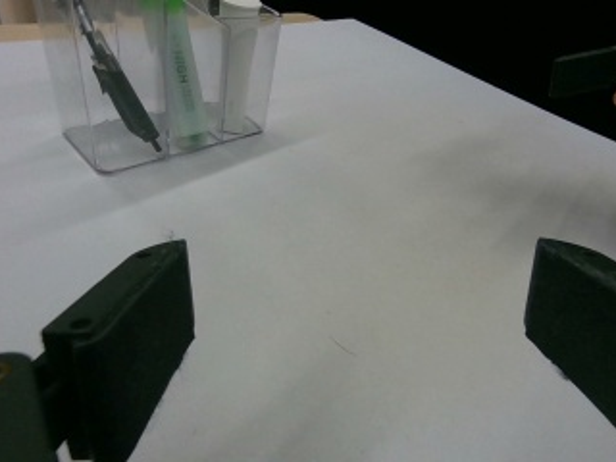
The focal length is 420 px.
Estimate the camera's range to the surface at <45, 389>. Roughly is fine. Approx. 6 centimeters.
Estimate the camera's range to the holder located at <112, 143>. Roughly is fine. Approx. 24 centimeters.
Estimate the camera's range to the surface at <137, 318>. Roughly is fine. Approx. 7 centimeters.
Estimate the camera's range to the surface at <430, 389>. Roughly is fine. Approx. 19 centimeters.
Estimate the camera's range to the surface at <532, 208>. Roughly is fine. Approx. 33 centimeters.
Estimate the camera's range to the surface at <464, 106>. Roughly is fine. Approx. 47 centimeters.
